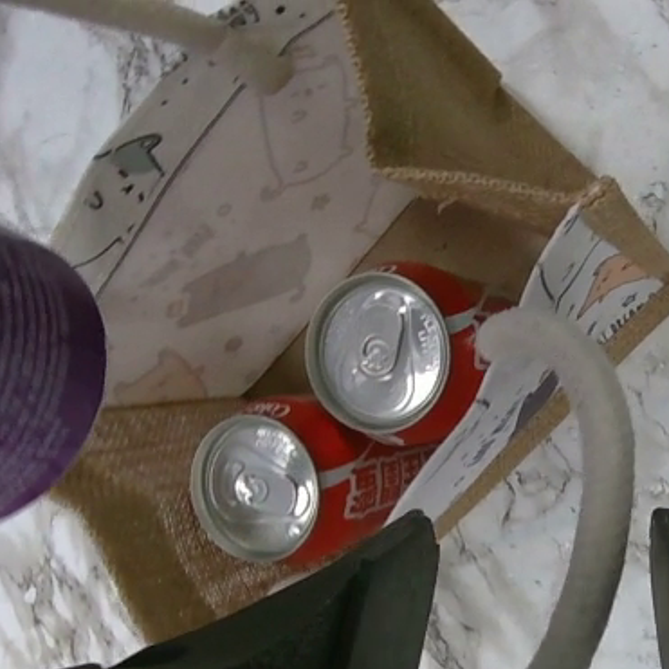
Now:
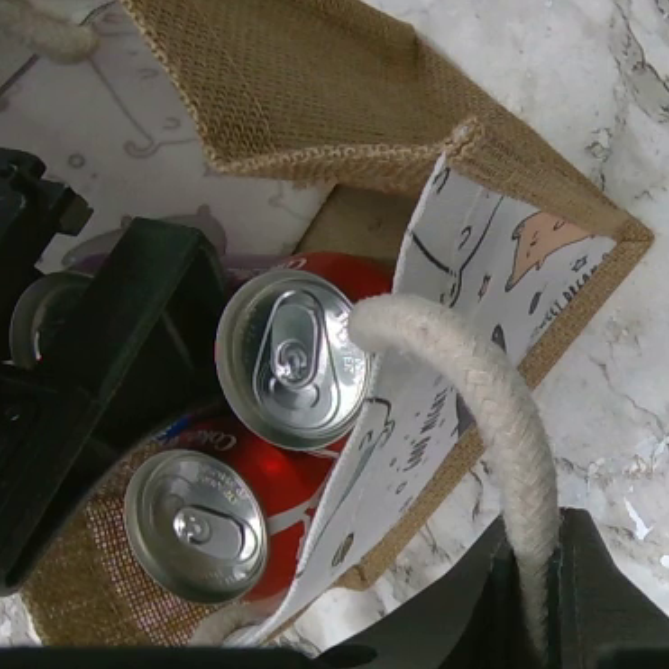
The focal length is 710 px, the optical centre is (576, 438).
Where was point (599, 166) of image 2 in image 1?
[652, 215]
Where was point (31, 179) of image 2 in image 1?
moved
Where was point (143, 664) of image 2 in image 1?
on the gripper
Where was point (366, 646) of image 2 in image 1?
on the gripper
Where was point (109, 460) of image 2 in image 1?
moved
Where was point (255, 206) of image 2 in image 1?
[336, 219]
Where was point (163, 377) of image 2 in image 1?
moved
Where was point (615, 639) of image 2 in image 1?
on the gripper
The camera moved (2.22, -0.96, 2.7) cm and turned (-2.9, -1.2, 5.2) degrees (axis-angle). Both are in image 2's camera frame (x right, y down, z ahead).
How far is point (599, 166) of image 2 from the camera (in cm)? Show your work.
In image 1: (652, 215)
Lens distortion: small
Corrected for the turn = (652, 215) rotated by (2.9, 1.2, -5.2) degrees = (646, 168)
Shift in x = 646 - 599 = 47 px
Pixels from centre = 646 - 576 = 70 px
Depth = (focal length · move right - pixels from centre · move ahead) / shift = (710 · 2.22 - 70 · 2.7) / 47 = (1576.2 - 189) / 47 = 1387.2 / 47 = 29.5 cm
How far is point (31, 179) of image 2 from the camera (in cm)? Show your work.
In image 1: it moved, so can't triangulate
Estimated depth ≈ 17.8 cm
